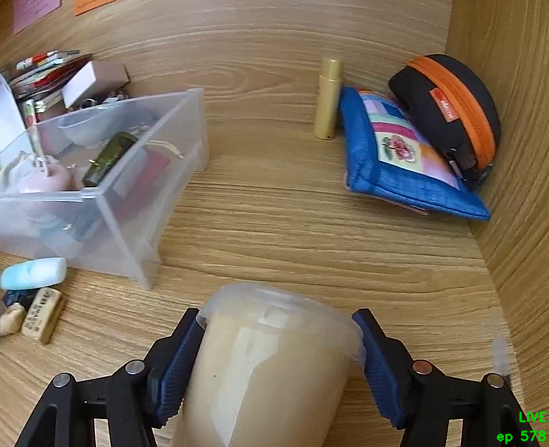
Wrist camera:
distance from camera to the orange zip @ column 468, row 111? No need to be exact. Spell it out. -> one hundred fifty-one millimetres
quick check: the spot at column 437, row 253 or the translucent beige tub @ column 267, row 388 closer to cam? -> the translucent beige tub @ column 267, row 388
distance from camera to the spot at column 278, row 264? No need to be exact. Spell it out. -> one hundred seventy-four millimetres
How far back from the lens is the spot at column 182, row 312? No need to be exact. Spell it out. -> one hundred forty-five millimetres
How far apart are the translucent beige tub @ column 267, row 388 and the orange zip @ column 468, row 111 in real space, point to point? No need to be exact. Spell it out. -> two hundred sixteen millimetres
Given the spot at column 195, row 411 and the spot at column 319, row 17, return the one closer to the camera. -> the spot at column 195, row 411
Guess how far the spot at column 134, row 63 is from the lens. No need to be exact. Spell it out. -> two hundred ninety-eight millimetres
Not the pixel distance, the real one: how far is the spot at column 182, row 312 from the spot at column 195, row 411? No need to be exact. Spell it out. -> eighty-two millimetres
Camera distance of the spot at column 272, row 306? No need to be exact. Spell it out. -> eighty millimetres
